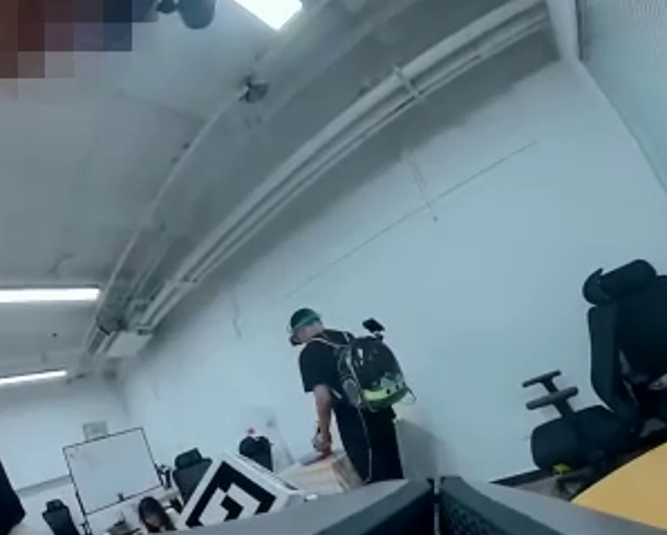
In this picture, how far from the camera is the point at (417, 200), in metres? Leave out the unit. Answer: 2.45
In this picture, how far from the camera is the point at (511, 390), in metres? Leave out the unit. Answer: 1.86
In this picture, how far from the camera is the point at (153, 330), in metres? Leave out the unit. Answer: 4.72
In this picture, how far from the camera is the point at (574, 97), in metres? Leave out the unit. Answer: 1.76
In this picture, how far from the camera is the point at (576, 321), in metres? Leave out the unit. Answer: 1.65
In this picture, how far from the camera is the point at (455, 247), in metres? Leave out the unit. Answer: 2.22
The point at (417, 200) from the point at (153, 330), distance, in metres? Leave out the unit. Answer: 4.11
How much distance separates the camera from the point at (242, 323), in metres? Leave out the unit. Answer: 3.65
